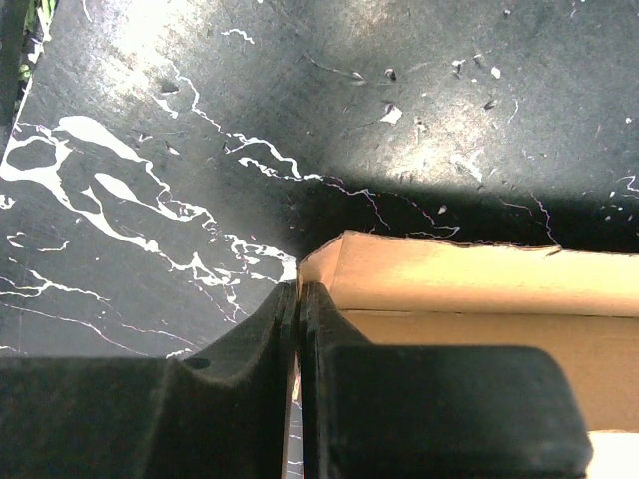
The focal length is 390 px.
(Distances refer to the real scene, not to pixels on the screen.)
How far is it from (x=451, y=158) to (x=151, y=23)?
104 mm

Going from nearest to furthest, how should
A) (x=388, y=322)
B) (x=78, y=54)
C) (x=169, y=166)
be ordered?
(x=78, y=54), (x=169, y=166), (x=388, y=322)

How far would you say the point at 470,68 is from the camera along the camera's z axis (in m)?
0.122

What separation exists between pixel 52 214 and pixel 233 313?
8.2 cm

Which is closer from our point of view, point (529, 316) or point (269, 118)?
point (269, 118)

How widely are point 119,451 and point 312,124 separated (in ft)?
0.380

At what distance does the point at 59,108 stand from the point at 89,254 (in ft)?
0.195

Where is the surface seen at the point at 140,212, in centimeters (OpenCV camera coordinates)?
(-6.7, -1.2, 14.7)

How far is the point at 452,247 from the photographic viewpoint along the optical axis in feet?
0.513

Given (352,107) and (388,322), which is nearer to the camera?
(352,107)

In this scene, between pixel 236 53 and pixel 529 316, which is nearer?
pixel 236 53

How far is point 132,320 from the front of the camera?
18.0 cm

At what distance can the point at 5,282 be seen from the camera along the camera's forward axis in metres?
0.164

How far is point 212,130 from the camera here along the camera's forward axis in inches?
5.12

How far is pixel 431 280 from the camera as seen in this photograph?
162 millimetres

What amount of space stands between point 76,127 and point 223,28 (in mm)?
59

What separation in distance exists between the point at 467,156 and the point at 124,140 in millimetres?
118

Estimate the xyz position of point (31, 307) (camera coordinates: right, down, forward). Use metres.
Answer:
(-0.129, 0.029, 0.173)

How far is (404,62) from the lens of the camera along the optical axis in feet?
0.393

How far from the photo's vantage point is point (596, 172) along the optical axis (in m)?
0.144

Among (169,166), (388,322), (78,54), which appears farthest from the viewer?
(388,322)

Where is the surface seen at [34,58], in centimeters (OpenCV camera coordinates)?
(-8.5, -5.5, 11.6)

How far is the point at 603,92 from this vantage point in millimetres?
127
